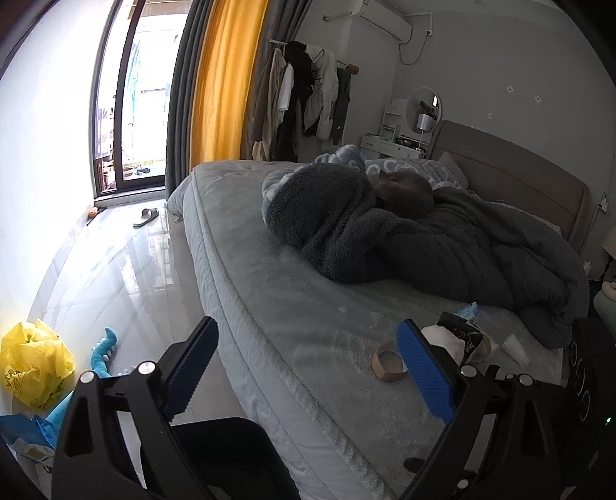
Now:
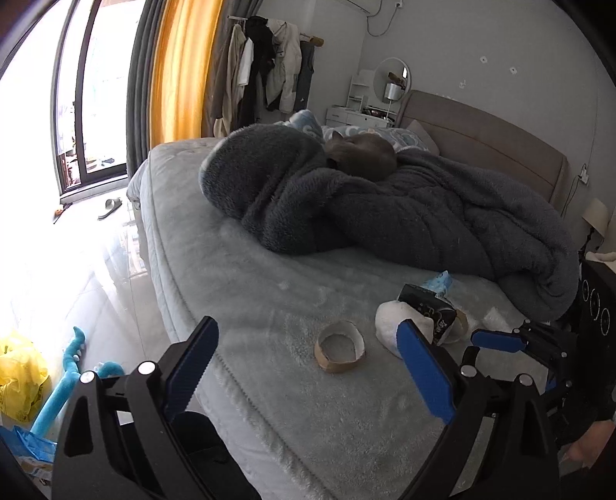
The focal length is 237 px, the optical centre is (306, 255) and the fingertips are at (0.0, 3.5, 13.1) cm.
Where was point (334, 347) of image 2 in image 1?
[386, 361]
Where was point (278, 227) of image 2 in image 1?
[339, 259]
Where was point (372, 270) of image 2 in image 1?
[412, 300]
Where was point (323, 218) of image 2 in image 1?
[374, 252]
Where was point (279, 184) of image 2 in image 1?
[339, 220]
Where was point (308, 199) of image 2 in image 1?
[367, 236]
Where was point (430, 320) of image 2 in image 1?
[462, 342]
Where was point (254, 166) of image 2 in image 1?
[318, 202]
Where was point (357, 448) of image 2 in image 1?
[404, 440]
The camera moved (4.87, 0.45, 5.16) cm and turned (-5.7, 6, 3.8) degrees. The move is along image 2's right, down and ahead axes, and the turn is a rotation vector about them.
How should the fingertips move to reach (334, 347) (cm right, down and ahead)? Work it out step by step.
Match in image 1: (386, 361)
Lens distortion: too large to triangulate
Depth by eye: about 22.3 cm
Right of the camera: about 2.8 cm
Down from the camera: about 9.2 cm
Offset = (right, down, depth) - fingertips = (2.8, 9.2, 22.3) - (0.0, 3.5, 13.1) = (2.8, 5.7, 9.2) cm
Between the fingers? no
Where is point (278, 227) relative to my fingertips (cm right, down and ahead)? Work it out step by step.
Match in image 1: (339, 259)
Lens distortion: small
With the camera's turn undone = (339, 259) rotated by (5.7, -6, -3.8) degrees = (313, 234)
Disparity in x = 313 - 278 = 35 px
Pixels from centre = 313 - 306 = 7 px
Depth = (focal length * move right - pixels from centre * move ahead) / disparity = (237 * 4.87 - 7 * 5.16) / 35 = (1154.19 - 36.12) / 35 = 1118.07 / 35 = 31.9 cm
Right of the camera = (x - centre x) * depth / focal length = (278 - 306) * 31.9 / 237 = -3.8 cm
Down from the camera = (y - centre y) * depth / focal length = (227 - 255) * 31.9 / 237 = -3.8 cm
Offset = (right, down, depth) - fingertips = (-3.8, -3.8, 31.9) - (0.0, 3.5, 13.1) = (-3.8, -7.3, 18.8) cm
Between the fingers? no
